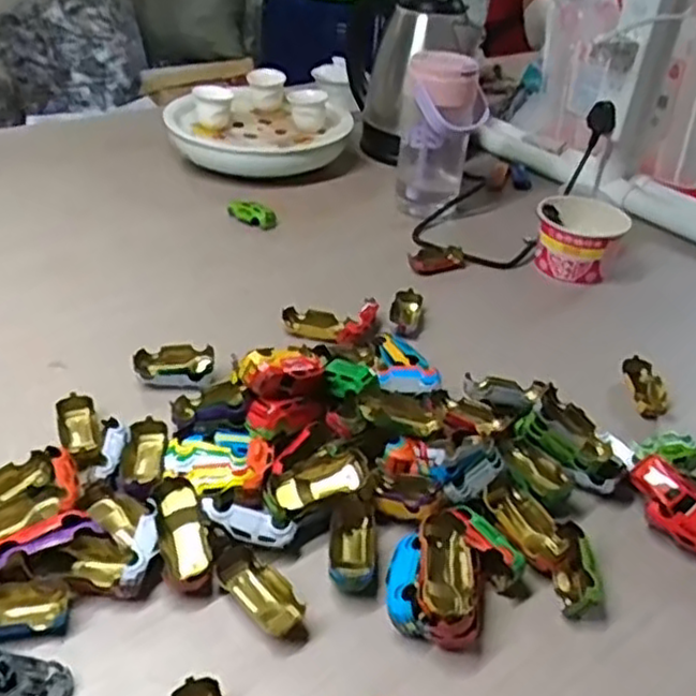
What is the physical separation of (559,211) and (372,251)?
0.218 meters

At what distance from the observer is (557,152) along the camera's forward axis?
0.998 metres

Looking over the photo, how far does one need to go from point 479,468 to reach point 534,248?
371 millimetres

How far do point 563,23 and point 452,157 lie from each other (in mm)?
286

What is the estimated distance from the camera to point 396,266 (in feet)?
2.607

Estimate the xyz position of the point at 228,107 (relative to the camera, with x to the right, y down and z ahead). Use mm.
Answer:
(-156, -314, 982)

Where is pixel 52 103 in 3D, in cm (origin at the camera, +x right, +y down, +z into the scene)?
(-85.4, -70.6, 216.6)

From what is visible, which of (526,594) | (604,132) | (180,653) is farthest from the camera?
(604,132)

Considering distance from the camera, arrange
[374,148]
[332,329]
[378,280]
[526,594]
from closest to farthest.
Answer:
1. [526,594]
2. [332,329]
3. [378,280]
4. [374,148]

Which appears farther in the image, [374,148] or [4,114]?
[4,114]

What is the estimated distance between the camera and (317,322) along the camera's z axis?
697 mm

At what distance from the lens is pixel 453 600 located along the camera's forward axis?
0.439m

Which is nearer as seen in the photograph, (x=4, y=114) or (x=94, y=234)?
(x=94, y=234)

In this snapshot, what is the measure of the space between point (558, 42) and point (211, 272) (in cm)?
60.4

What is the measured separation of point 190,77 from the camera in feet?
6.851

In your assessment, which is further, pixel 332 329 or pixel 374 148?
pixel 374 148

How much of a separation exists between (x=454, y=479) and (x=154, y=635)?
0.705ft

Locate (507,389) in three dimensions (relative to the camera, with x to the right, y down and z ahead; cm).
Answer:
(12.6, 3.3, 59.1)

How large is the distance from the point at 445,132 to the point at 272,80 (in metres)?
0.319

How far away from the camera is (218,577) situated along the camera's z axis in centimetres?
45.9

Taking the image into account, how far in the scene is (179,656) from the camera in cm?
42.4

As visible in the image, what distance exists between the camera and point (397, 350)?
0.643m

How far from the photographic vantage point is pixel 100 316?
690 millimetres
